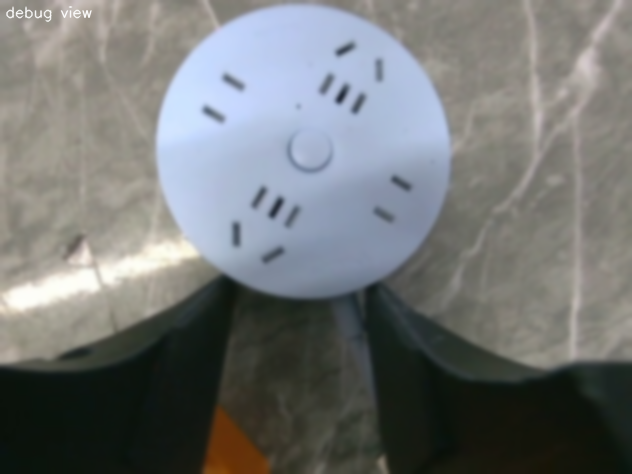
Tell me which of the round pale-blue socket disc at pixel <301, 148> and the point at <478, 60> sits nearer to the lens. the round pale-blue socket disc at pixel <301, 148>
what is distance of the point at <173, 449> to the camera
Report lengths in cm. around 9 cm
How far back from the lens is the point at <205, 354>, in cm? around 11 cm
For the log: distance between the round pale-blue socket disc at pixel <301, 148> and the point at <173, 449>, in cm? around 8 cm
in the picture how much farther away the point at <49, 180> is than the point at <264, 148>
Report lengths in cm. around 3 cm
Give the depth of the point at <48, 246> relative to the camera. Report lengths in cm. around 15 cm
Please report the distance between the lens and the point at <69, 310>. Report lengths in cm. around 15 cm
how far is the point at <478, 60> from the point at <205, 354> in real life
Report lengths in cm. around 16 cm
